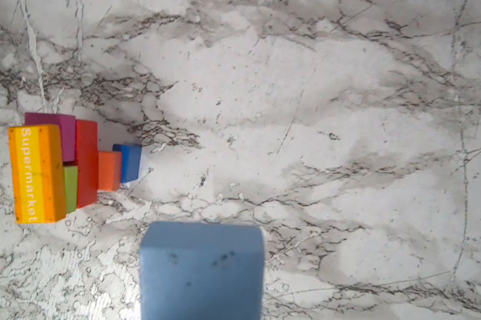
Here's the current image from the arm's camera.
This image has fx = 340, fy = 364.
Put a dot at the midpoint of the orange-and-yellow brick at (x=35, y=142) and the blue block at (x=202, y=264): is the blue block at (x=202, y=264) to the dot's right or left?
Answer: Right
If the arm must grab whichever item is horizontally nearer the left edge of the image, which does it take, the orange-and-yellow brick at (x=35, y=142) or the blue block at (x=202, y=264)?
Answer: The orange-and-yellow brick
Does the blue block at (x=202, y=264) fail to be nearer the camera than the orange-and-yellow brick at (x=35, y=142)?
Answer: No
